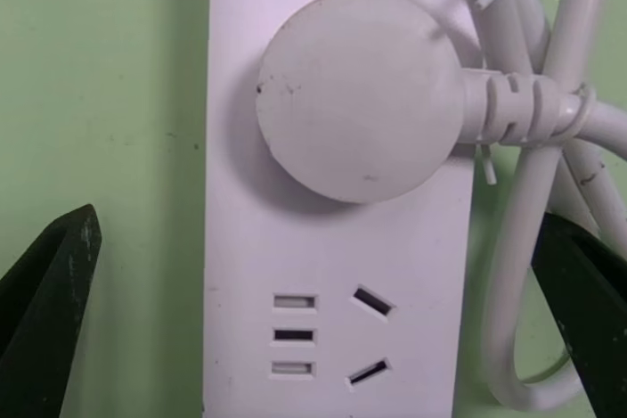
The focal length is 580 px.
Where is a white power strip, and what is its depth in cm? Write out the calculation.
Pixel: (331, 274)
Endpoints: (206, 238), (466, 242)
Size in pixels = sqrt((466 - 206)^2 + (242 - 238)^2) = 260 px
True size: about 4.5 cm
Depth = focal length * true size / size in pixels = 580 * 4.5 / 260 = 10.0 cm
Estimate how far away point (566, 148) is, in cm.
10.7
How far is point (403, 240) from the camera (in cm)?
9.9
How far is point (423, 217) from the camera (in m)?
0.10
